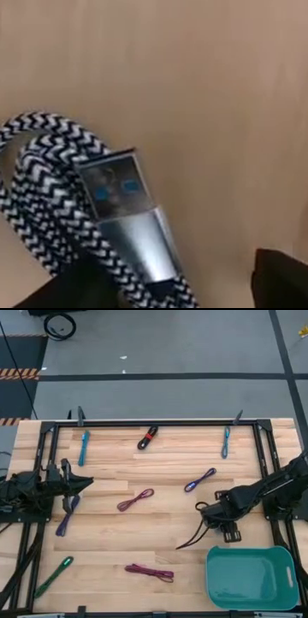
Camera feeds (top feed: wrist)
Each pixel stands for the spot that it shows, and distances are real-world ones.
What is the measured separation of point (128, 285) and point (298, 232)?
0.036 metres

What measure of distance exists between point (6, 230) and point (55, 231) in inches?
0.41

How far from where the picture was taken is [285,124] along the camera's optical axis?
0.282ft

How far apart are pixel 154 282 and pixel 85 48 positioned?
0.146 feet

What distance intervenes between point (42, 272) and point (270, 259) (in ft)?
0.154

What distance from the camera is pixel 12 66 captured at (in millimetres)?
78

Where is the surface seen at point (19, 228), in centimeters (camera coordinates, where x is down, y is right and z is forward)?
(1.4, -2.5, 8.4)

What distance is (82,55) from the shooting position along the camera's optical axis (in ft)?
0.256

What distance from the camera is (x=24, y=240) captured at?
0.277ft

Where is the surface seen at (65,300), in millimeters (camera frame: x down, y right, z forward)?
(24, -15, 73)

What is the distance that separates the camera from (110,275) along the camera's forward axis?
89mm

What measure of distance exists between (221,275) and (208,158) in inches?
1.02

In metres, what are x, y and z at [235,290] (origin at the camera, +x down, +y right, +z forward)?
(0.029, 0.017, 0.095)

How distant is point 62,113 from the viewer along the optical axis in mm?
80

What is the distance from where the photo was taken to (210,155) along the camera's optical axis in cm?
8.4

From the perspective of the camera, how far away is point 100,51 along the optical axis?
7.8 cm

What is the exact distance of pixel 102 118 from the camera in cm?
8.1
